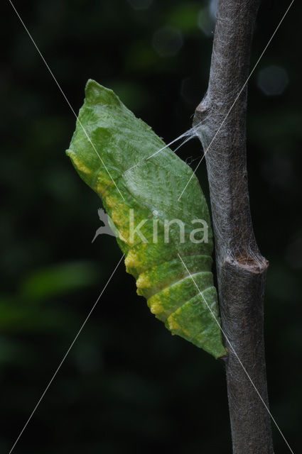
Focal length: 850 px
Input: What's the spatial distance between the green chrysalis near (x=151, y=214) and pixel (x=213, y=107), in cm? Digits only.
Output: 1.3
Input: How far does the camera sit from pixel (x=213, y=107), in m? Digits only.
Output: 0.075
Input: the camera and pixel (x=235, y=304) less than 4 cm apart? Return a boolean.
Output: false
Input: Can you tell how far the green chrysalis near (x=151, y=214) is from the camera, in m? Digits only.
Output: 0.082
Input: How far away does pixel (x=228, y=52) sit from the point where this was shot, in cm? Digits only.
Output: 7.4
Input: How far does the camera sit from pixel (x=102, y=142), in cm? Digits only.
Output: 8.4
